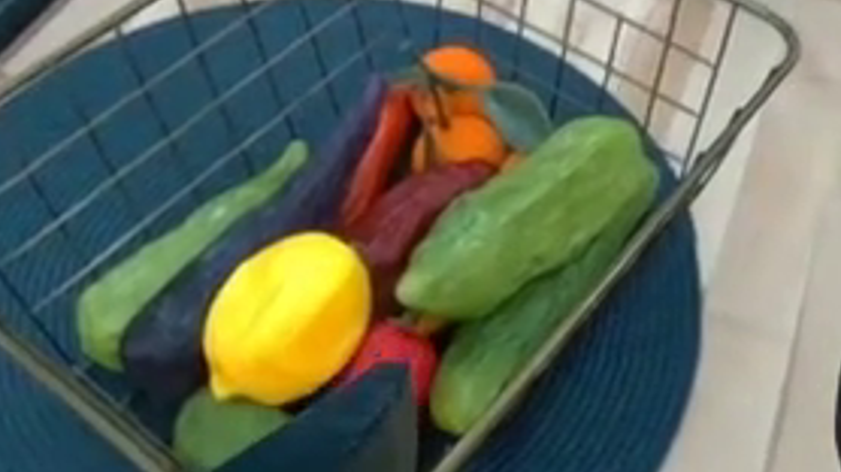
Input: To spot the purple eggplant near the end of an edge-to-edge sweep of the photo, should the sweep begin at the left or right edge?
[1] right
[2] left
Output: 1
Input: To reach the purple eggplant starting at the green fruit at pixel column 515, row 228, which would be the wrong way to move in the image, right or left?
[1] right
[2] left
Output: 1
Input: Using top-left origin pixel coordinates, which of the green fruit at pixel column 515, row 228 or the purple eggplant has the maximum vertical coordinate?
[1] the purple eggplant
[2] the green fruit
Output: 1
